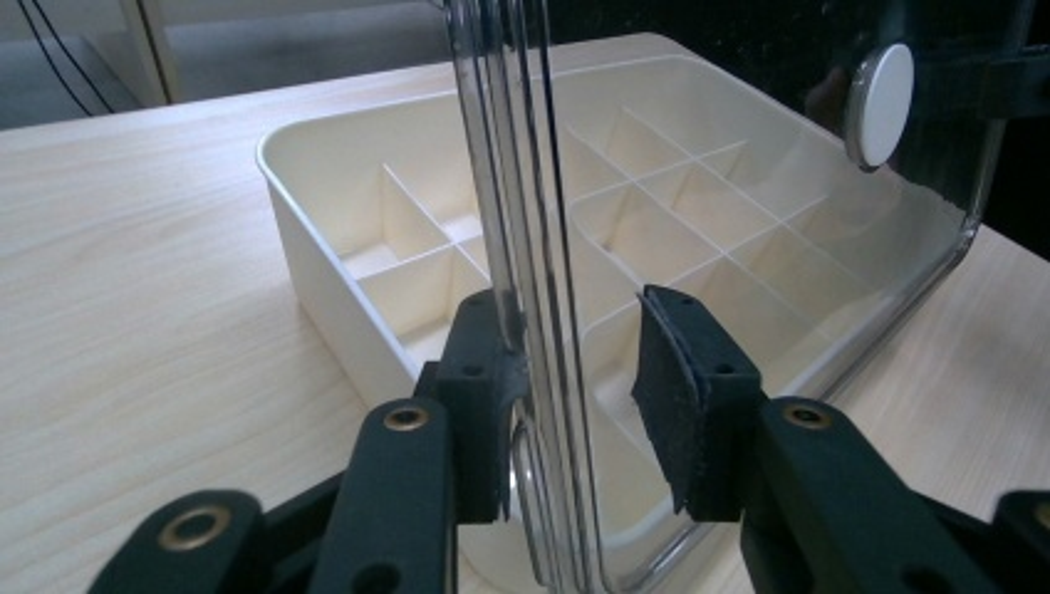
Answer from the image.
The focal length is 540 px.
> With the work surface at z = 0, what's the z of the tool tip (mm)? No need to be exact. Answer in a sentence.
I'd estimate 120 mm.
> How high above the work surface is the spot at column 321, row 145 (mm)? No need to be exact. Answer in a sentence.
Its height is 64 mm.
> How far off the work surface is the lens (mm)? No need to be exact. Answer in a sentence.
It's 205 mm up.
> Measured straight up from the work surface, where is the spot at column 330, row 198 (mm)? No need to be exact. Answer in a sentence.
Its height is 38 mm.
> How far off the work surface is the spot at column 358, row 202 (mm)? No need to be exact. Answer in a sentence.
It's 32 mm up.
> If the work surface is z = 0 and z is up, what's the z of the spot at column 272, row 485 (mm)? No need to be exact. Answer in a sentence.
It's 0 mm up.
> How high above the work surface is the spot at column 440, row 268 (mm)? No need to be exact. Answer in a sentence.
It's 40 mm up.
